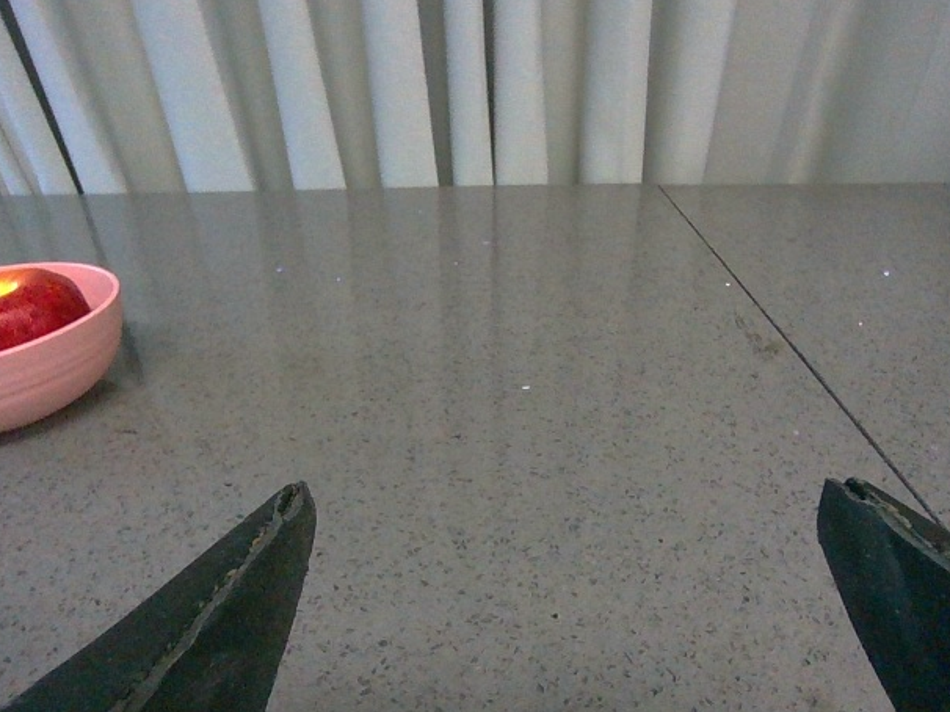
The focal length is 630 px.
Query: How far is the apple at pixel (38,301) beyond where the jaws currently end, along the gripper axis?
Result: Close to 217 millimeters.
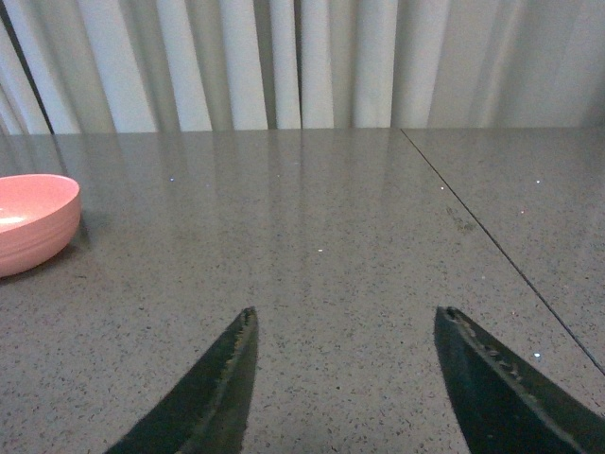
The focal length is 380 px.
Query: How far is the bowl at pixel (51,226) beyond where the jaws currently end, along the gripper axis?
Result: Close to 192 millimeters.
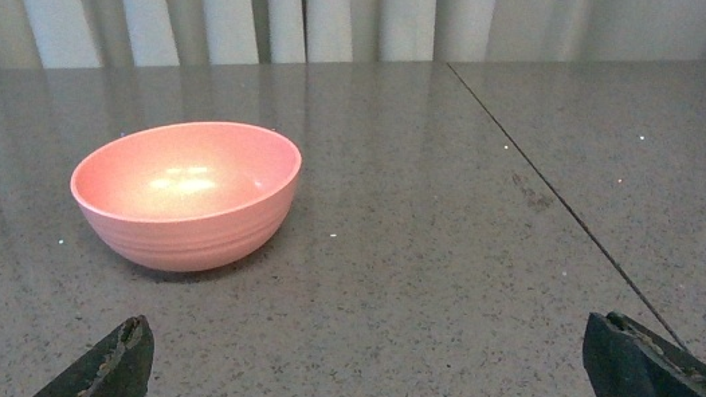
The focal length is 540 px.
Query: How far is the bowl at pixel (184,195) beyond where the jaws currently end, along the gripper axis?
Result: Close to 263 millimeters.
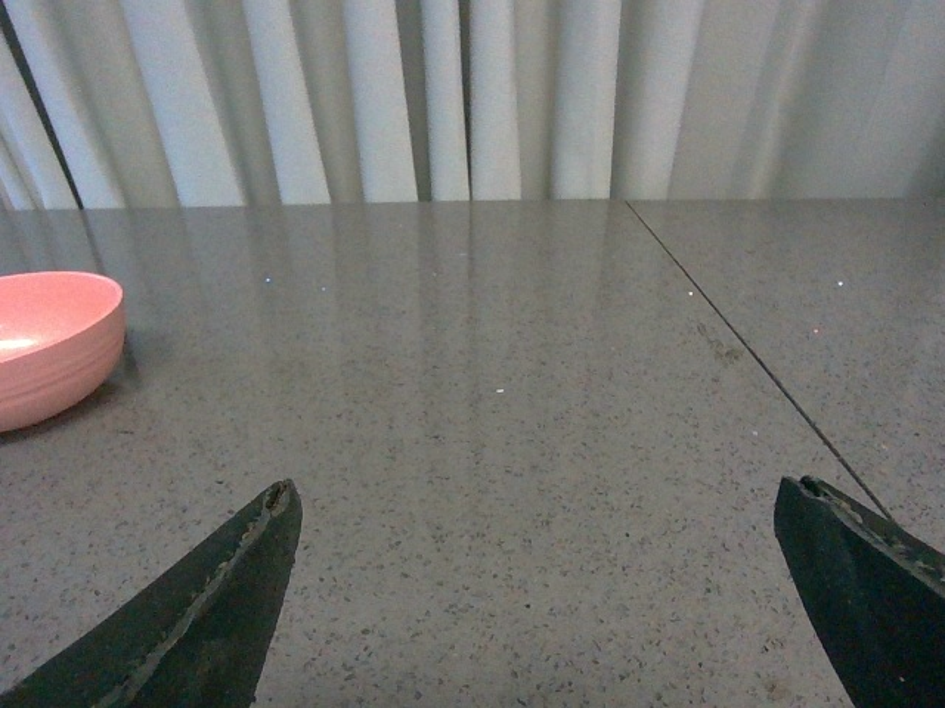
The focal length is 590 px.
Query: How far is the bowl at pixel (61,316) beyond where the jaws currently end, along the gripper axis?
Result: Close to 267 millimeters.
